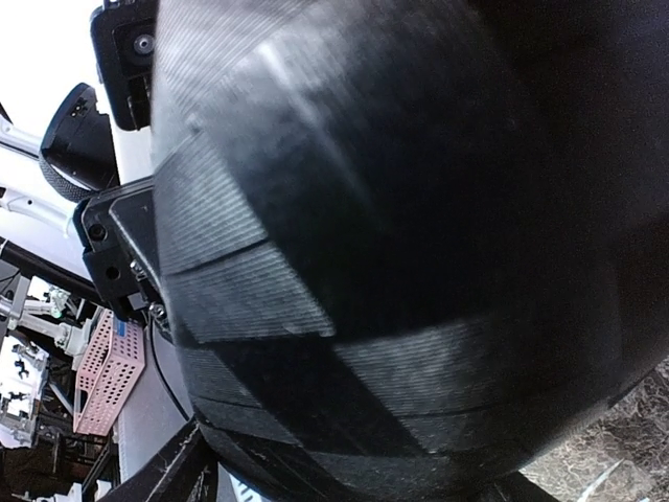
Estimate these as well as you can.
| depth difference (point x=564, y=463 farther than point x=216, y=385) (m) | 0.087 |
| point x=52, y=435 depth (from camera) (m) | 1.958 |
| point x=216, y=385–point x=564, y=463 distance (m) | 0.208 |
